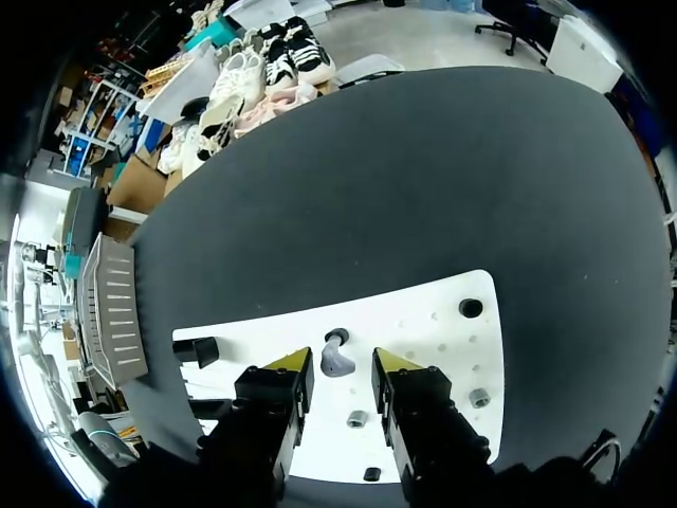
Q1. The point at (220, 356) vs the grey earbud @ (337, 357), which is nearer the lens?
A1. The grey earbud @ (337, 357).

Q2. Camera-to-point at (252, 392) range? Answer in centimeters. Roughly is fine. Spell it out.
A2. Seven centimetres.

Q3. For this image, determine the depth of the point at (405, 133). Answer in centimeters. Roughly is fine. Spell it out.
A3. Fourteen centimetres.

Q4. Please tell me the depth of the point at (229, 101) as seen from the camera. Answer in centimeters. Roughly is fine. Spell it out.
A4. Forty-four centimetres.

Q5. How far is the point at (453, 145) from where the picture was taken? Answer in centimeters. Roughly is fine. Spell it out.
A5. Thirteen centimetres.

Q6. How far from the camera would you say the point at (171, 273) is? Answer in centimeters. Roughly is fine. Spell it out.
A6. Twenty-one centimetres.

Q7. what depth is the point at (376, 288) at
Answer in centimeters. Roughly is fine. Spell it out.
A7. Fourteen centimetres.

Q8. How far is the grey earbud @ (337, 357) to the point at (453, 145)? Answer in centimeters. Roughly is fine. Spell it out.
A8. Sixteen centimetres.

